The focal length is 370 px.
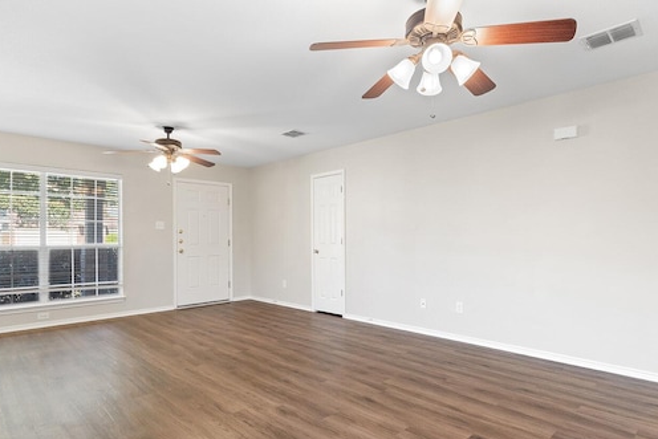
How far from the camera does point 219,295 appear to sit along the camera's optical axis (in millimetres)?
6882

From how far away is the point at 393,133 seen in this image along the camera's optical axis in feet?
16.1

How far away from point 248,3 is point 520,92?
102 inches

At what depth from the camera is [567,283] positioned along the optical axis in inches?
133

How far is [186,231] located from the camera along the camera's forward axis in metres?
6.50

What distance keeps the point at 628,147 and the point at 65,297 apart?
691 centimetres

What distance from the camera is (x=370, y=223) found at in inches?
205

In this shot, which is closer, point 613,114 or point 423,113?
point 613,114

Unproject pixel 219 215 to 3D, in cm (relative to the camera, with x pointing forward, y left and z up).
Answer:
(695, 203, 5)

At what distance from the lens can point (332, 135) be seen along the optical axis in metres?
5.07

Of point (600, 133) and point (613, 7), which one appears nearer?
point (613, 7)

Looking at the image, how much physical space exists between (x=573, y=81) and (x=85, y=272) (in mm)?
6472

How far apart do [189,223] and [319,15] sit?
502 cm

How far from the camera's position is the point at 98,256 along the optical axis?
5.63 meters

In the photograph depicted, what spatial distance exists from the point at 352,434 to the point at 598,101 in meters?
3.47

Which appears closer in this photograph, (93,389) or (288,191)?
(93,389)

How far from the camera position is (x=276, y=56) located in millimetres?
2839

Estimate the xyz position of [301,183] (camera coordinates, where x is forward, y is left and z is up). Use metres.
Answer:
(6.30, 0.45, 0.59)

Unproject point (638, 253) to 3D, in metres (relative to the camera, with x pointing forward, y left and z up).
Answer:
(3.00, -2.61, -0.30)

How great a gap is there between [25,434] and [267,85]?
307 cm

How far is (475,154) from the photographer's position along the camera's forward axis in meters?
4.10

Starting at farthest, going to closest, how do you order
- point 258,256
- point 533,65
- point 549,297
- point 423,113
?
point 258,256, point 423,113, point 549,297, point 533,65

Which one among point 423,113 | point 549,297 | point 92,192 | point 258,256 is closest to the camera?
point 549,297
